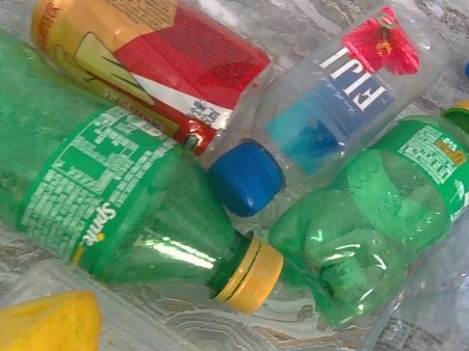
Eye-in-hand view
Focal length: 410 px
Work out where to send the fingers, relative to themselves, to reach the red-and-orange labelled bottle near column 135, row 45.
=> Left: 6.7 centimeters, up: 4.3 centimeters, forward: 9.8 centimeters
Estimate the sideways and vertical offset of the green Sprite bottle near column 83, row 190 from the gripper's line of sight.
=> Left: 7.2 centimeters, up: 0.5 centimeters
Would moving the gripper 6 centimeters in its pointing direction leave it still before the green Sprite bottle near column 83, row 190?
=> No
